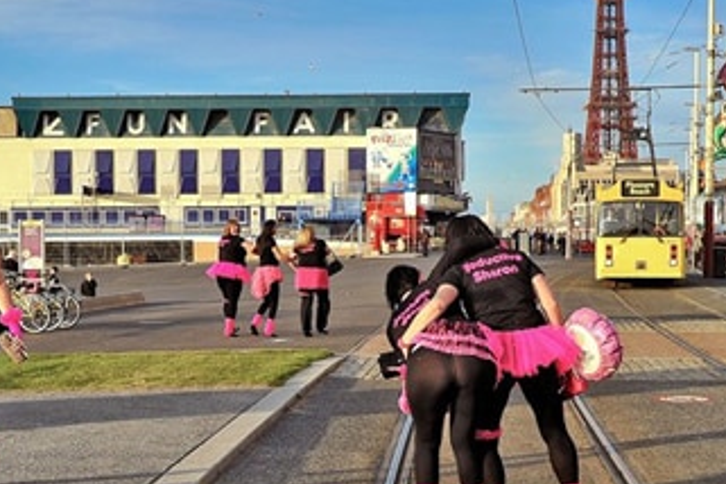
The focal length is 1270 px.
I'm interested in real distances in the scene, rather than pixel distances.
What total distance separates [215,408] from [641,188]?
92.4 feet

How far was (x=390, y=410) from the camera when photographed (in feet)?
38.4

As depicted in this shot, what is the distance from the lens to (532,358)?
6496 mm

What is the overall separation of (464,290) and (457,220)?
383 millimetres

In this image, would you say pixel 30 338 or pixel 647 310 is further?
pixel 647 310

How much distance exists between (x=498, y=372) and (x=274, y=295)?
1334cm

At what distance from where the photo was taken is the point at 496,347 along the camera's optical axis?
650 centimetres

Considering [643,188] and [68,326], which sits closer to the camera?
[68,326]

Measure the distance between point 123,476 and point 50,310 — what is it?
16.4 m

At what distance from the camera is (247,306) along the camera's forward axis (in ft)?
101

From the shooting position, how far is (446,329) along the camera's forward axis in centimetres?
652

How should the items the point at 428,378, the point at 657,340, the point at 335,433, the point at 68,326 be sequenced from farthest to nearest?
the point at 68,326 > the point at 657,340 > the point at 335,433 > the point at 428,378

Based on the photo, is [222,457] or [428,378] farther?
[222,457]

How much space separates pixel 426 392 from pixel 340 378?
7.78 meters

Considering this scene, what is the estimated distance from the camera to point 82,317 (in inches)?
1091

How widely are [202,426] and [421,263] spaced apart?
49.5 metres

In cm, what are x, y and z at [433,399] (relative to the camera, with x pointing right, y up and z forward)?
(36, -80, 646)

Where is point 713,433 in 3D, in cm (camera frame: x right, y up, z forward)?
(281, -154, 1036)

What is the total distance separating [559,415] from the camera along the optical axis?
268 inches

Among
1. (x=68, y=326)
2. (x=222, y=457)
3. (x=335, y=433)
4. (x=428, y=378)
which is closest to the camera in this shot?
(x=428, y=378)

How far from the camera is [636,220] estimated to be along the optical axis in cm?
3740

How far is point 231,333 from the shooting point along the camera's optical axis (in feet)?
66.0

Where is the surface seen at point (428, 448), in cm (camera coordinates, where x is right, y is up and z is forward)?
(33, -105, 644)
